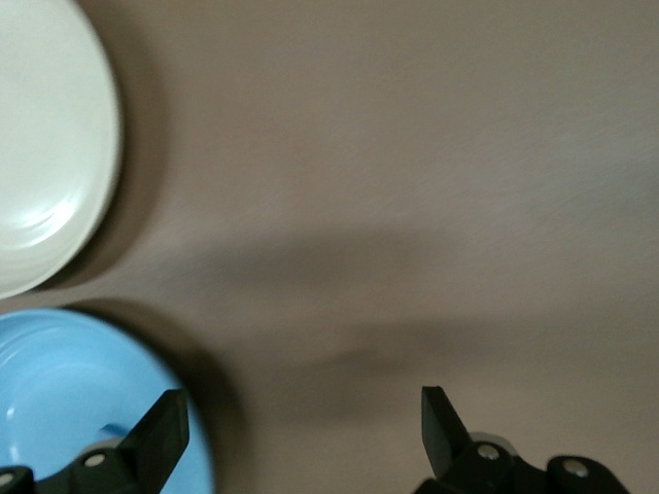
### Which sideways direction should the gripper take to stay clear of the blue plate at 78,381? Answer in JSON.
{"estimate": "right"}

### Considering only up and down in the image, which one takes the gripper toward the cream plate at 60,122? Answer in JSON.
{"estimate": "up"}

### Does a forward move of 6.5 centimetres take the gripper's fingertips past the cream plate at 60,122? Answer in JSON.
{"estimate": false}

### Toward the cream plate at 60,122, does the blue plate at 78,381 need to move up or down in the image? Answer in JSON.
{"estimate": "up"}

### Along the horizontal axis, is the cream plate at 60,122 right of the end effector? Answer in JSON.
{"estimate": false}

